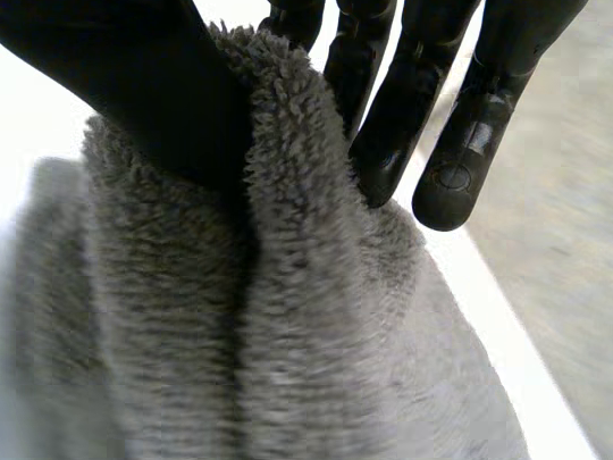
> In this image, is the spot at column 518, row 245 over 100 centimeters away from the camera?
no
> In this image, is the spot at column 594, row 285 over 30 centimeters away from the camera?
yes
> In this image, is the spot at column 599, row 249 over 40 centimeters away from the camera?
yes
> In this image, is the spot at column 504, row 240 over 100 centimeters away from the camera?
no
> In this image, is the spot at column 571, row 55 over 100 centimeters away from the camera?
no
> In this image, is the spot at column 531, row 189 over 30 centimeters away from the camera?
yes
